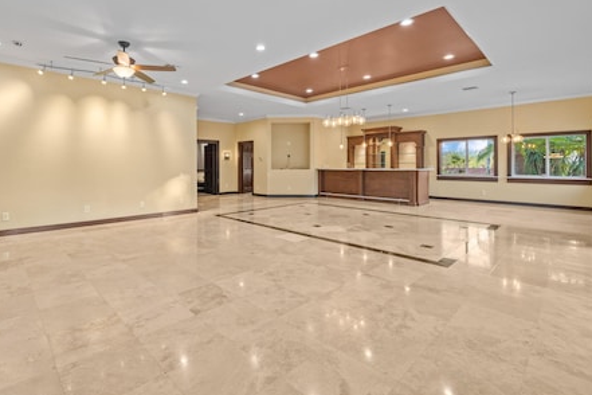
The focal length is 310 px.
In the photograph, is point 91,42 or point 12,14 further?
point 91,42

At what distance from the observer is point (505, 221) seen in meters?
7.39

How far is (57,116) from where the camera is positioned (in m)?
5.08

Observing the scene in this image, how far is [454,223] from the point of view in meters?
6.93

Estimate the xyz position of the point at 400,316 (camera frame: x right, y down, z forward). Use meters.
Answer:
(0.81, 0.93, 2.78)

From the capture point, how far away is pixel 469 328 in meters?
2.66

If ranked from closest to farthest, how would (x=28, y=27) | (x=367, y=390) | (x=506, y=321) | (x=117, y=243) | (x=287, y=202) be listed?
(x=367, y=390), (x=506, y=321), (x=28, y=27), (x=117, y=243), (x=287, y=202)

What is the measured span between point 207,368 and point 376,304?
1597 mm

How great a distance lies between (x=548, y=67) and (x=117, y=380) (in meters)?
8.11

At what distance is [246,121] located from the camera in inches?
457

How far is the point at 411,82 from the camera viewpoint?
7170 mm

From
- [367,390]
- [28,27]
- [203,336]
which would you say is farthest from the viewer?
[28,27]

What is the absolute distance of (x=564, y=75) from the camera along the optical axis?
22.8 ft

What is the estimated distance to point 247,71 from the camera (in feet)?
18.9

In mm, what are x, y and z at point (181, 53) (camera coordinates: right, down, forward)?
(-1881, -2364, 4586)

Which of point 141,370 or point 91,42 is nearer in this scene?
point 141,370

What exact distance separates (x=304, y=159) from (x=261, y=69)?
247 inches

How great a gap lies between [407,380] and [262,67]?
510cm

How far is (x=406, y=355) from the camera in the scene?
2250 millimetres

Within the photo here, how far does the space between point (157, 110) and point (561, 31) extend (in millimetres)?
7132

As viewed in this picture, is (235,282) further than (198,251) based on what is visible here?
No

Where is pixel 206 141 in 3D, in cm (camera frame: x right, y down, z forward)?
(-344, -212, 1100)

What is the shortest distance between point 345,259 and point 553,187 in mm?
8189
